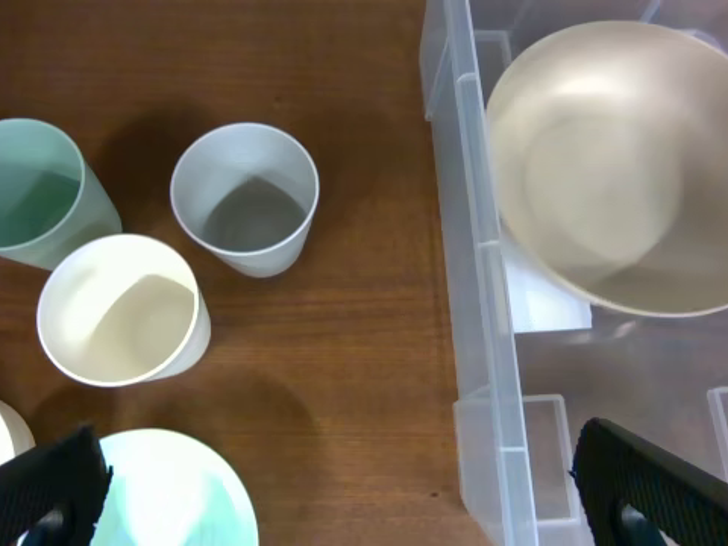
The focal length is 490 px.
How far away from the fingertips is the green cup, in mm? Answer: about 306mm
